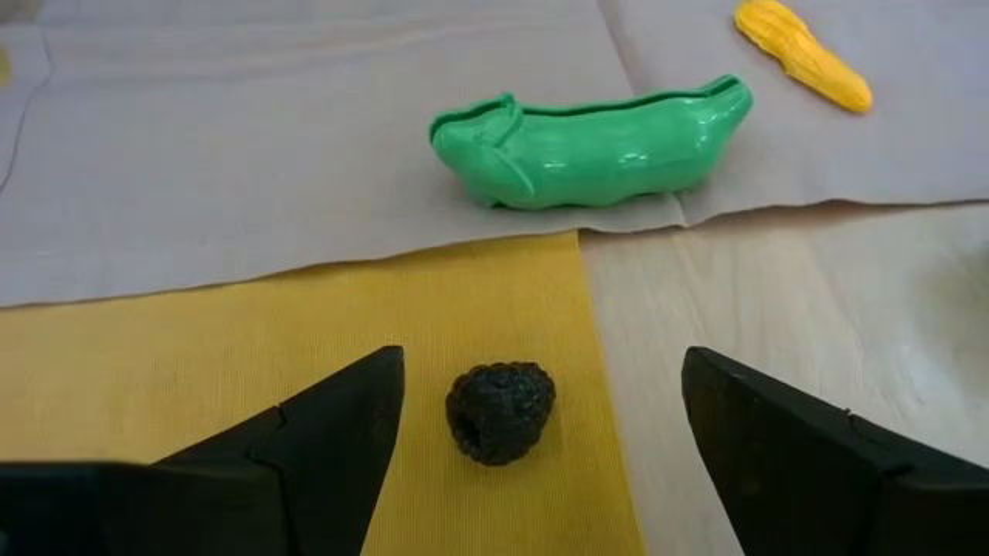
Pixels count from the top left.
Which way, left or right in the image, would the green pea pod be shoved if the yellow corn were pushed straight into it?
left
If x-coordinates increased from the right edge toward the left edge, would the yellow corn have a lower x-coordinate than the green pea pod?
yes
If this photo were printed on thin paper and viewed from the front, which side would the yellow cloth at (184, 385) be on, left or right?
left
